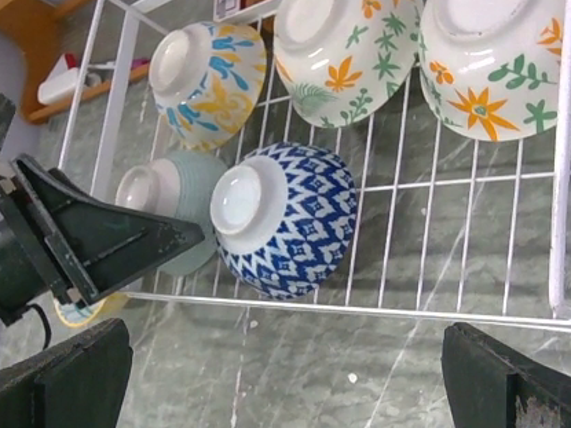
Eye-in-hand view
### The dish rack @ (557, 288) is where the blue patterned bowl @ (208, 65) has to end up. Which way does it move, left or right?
right

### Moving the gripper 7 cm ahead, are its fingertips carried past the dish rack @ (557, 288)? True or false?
true

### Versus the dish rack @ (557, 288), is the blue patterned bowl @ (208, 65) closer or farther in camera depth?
farther

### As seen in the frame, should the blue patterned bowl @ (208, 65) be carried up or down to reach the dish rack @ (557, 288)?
down

